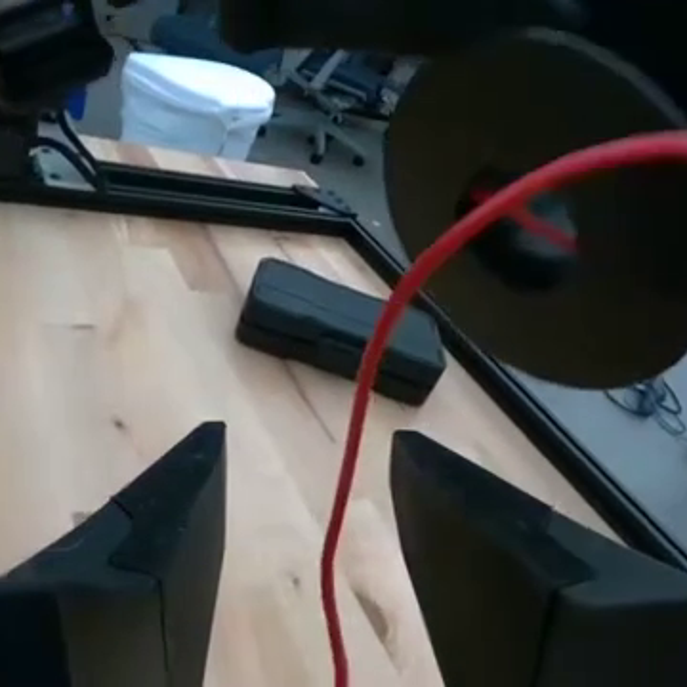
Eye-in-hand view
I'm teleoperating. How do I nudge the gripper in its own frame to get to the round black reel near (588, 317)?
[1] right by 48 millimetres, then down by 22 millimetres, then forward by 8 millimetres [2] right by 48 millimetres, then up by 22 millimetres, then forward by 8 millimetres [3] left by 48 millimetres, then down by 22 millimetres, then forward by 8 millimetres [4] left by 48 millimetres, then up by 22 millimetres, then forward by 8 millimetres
2
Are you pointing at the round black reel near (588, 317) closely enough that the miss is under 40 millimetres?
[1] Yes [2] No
2
